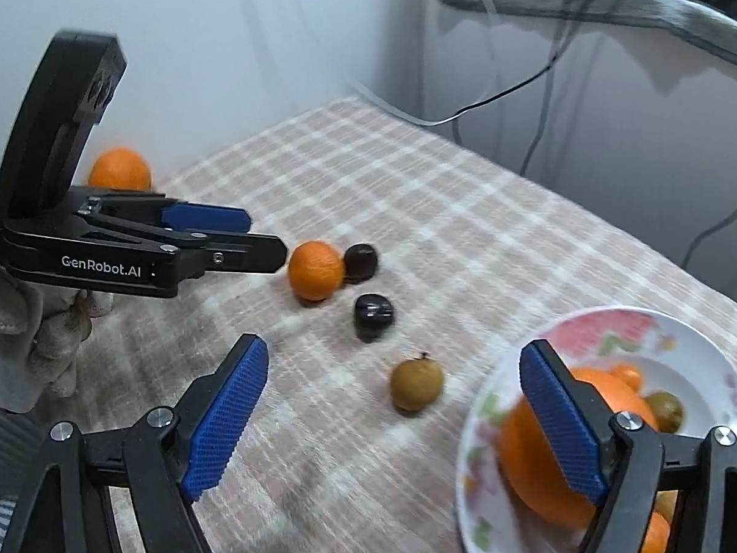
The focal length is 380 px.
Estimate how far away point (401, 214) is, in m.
0.296
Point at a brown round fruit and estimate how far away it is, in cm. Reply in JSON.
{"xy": [417, 384], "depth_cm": 17.4}
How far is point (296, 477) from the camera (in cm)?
15.5
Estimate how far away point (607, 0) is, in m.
0.284
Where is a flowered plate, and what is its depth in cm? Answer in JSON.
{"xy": [600, 329], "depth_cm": 18.0}
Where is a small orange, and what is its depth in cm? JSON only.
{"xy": [316, 277], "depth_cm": 22.7}
